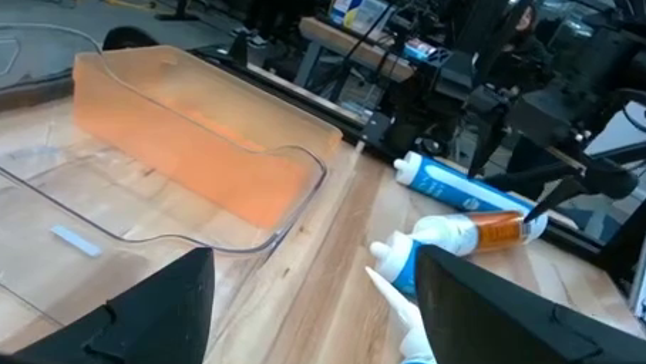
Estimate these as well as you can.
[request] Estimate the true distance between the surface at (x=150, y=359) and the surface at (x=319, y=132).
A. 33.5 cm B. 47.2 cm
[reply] B
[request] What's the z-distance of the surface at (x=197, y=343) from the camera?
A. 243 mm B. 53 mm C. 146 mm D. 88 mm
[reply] D
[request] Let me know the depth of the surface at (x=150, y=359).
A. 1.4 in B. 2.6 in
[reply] B
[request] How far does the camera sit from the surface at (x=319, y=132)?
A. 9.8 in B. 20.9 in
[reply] B
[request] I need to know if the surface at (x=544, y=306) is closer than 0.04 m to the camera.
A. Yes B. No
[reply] B
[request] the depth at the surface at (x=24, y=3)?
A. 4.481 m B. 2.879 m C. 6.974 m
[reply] B
